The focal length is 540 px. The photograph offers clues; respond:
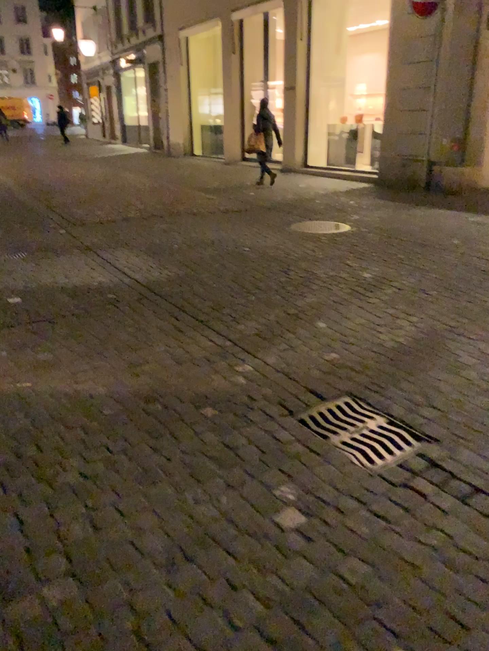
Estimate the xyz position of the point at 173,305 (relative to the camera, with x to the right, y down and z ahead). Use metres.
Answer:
(-0.50, -0.09, 3.83)

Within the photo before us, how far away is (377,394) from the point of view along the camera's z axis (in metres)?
2.66

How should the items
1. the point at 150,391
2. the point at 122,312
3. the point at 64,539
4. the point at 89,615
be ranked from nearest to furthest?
the point at 89,615
the point at 64,539
the point at 150,391
the point at 122,312

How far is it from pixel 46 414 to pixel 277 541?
1.27 m

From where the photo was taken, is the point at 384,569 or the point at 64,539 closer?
the point at 384,569

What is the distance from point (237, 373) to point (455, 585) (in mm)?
1531

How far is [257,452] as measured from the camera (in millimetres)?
2193

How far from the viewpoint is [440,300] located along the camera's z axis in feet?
12.6

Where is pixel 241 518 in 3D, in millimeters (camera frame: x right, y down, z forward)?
(-5, 682, 1828)

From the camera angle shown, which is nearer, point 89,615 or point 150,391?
point 89,615

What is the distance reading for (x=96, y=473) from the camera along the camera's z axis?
2043 millimetres

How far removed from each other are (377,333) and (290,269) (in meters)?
1.39

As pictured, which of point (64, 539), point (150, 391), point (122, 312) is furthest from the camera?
point (122, 312)

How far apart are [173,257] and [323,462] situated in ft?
10.5

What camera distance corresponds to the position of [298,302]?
151 inches

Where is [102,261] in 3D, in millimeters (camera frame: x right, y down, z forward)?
(-1276, -509, 4852)

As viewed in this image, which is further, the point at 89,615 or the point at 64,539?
the point at 64,539

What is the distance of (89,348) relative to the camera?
123 inches

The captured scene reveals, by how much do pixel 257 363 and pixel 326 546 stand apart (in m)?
1.37

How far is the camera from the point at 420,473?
2068 mm

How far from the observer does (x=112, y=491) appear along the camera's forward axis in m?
1.95

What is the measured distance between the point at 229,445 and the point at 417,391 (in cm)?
103

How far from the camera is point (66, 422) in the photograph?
2.38 m
